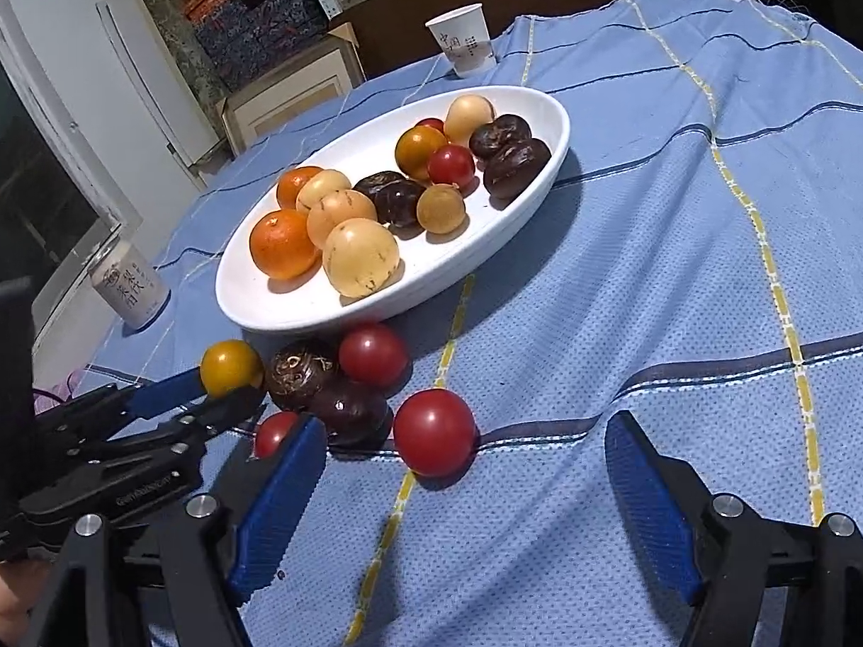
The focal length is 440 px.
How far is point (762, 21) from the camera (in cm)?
31.8
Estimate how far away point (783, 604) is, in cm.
7.4
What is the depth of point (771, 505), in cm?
9.7
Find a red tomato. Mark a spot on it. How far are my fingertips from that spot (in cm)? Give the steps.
Where the fingertips would meet: pixel (471, 423), depth ≈ 12.9 cm
Red tomato: pixel (435, 432), depth ≈ 14.1 cm
Forward = object depth - fingertip depth = 14.1 - 12.9 = 1.2 cm
Right of the fingertips ≈ -1.2 cm
Down from the fingertips ≈ 0.6 cm
Straight-line distance = sqrt(forward^2 + right^2 + down^2) = sqrt(1.2^2 + (-1.2)^2 + 0.6^2) = 1.8 cm
